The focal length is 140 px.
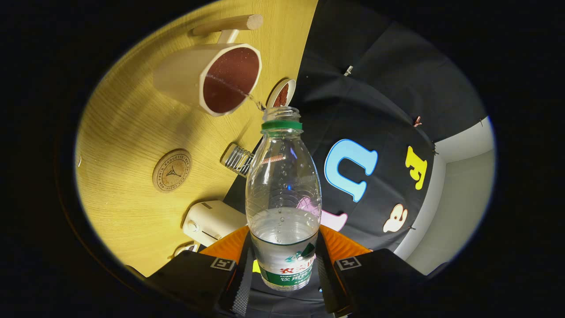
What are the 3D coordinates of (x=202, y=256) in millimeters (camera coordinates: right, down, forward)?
(-56, 70, 64)

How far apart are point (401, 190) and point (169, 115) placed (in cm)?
113.0

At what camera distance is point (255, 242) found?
4.02 inches

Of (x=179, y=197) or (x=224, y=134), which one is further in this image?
(x=224, y=134)

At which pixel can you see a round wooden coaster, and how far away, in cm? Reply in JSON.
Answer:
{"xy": [172, 170], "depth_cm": 20.7}

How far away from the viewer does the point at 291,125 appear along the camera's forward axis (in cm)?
9.8

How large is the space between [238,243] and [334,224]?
0.673 meters

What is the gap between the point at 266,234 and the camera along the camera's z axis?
0.312 feet

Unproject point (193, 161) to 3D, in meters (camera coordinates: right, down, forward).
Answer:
(-0.198, -0.008, 0.265)

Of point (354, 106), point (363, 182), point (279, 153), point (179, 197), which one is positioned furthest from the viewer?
point (354, 106)

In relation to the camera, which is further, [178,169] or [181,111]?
[178,169]

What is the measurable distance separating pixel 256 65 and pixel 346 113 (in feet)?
2.657

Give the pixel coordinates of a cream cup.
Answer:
[207, 77]

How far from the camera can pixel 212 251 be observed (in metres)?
0.080

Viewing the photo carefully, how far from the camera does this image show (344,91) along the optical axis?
797 mm

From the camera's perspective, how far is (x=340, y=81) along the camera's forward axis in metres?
0.780

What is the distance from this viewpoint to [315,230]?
102 millimetres

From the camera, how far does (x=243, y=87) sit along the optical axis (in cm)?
13.6

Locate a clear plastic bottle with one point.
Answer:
(282,194)

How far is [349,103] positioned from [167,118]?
94.7 cm

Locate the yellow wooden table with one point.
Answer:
[127,128]

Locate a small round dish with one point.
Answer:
(282, 93)
